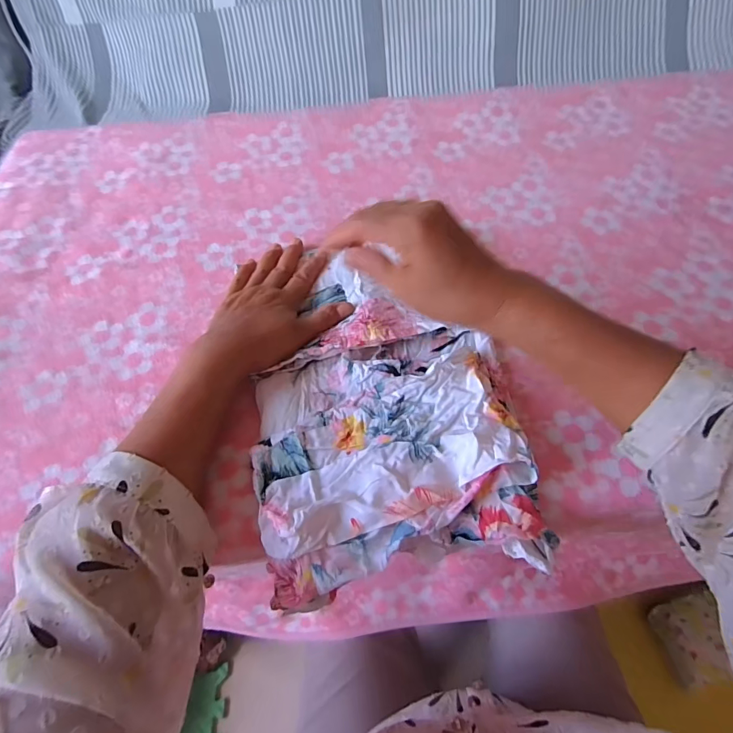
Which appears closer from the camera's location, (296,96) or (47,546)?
(47,546)

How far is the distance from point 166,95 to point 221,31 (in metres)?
0.227

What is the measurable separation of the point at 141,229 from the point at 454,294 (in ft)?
1.383

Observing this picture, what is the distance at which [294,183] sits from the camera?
56.7 cm

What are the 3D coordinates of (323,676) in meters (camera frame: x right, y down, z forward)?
(-0.049, 0.362, 0.460)

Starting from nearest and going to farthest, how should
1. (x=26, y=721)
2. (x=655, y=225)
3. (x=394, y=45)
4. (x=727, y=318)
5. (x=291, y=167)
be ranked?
(x=26, y=721), (x=727, y=318), (x=655, y=225), (x=291, y=167), (x=394, y=45)

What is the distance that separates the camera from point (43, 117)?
4.402 ft

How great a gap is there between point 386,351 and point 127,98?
4.486 feet

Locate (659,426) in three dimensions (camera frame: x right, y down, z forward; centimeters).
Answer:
(18.4, 3.9, 25.5)

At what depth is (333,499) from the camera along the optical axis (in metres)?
0.292

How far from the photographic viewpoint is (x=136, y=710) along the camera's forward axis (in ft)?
0.707

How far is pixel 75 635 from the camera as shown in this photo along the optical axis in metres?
0.223

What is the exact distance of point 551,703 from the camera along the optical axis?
17.76 inches

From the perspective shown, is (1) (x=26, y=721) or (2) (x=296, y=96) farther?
(2) (x=296, y=96)

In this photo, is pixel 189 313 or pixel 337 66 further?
pixel 337 66

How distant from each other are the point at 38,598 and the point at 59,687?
0.052 metres

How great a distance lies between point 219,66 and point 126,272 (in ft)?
3.439

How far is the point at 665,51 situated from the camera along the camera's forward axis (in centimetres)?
117.5

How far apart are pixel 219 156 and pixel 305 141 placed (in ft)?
0.386

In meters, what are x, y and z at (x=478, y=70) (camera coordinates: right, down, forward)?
(0.305, -0.781, 1.208)

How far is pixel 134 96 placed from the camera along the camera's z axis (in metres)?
1.310

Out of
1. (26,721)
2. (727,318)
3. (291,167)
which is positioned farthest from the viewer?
(291,167)

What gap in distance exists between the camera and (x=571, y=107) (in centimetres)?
62.9
